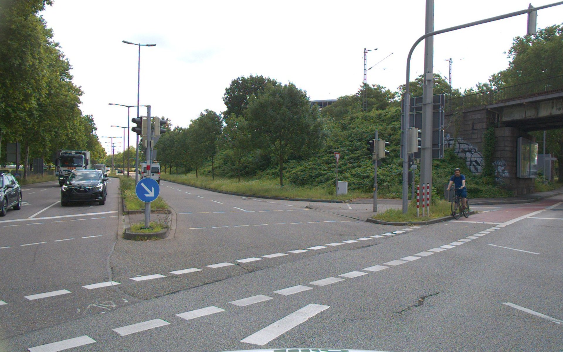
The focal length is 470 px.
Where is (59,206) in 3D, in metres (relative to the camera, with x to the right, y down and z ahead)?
(-10.16, 1.43, 21.27)

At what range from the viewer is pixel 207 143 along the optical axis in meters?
70.4

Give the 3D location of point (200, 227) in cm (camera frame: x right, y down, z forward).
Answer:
(-248, 151, 1368)

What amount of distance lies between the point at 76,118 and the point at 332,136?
26.2m

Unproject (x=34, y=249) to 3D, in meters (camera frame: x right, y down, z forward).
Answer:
(-5.30, 1.54, 9.97)

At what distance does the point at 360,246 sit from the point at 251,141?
29454 millimetres

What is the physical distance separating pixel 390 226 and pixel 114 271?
369 inches

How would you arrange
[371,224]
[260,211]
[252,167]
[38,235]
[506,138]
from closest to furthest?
[38,235] → [371,224] → [260,211] → [506,138] → [252,167]

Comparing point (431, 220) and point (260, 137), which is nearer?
point (431, 220)

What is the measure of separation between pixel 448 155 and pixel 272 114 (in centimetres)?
1459

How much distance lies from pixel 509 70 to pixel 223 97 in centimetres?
3926

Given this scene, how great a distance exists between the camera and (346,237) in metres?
12.0

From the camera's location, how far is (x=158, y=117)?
16163 mm

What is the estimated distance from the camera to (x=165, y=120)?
1622 cm

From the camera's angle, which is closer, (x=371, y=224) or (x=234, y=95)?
(x=371, y=224)

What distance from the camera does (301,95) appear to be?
38.1m

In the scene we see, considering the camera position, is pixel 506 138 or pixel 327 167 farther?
pixel 327 167

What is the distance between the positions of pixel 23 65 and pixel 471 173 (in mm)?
32062

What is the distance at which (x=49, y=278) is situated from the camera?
723cm

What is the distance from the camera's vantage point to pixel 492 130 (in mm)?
35112

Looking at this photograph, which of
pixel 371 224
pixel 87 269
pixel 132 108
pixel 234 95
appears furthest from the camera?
pixel 234 95

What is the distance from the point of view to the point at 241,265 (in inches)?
323

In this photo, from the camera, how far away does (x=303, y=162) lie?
157ft
